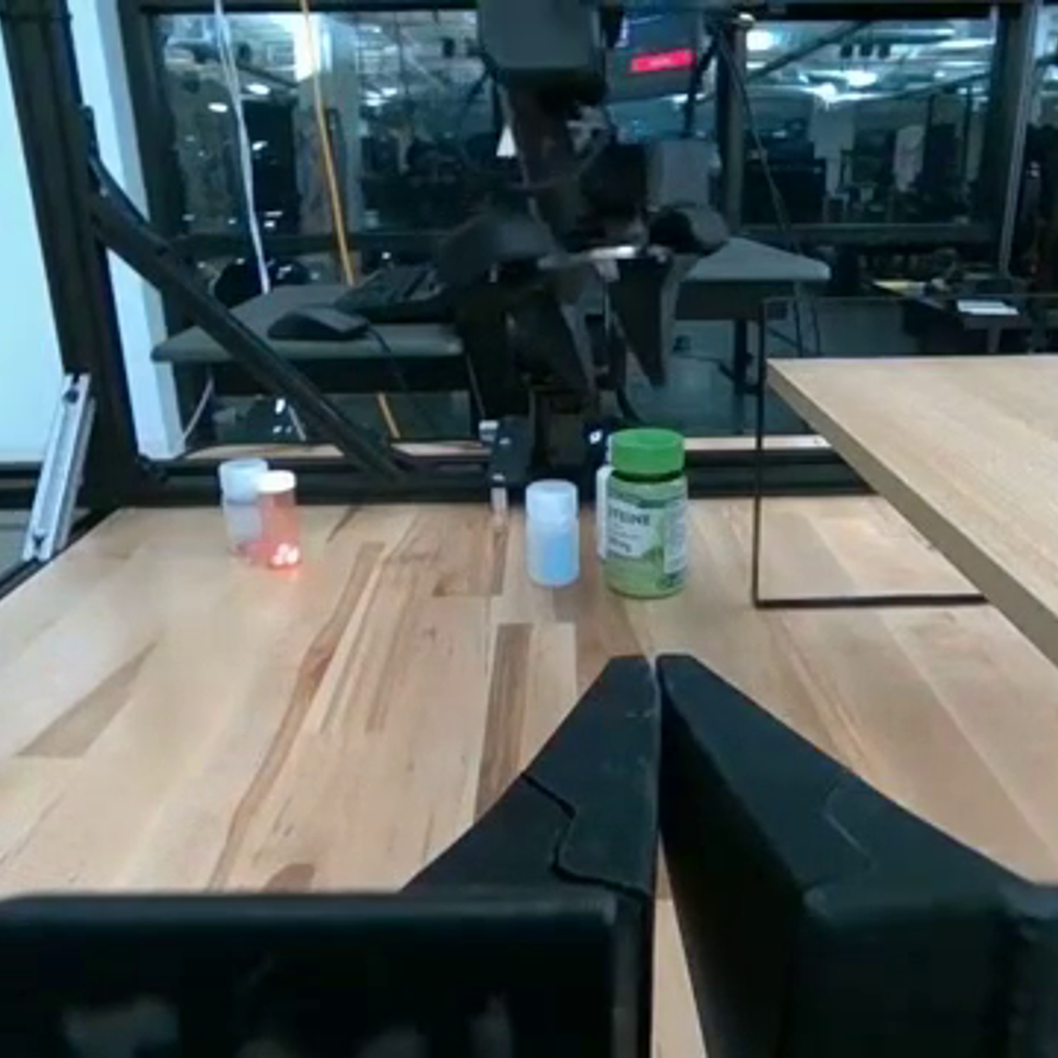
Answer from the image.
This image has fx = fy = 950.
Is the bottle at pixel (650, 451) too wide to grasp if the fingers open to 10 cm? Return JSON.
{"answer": false}
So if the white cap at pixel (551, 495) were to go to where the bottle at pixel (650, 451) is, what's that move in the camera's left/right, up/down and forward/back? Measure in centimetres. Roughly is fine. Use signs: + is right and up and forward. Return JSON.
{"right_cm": 6, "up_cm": 2, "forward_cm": -4}
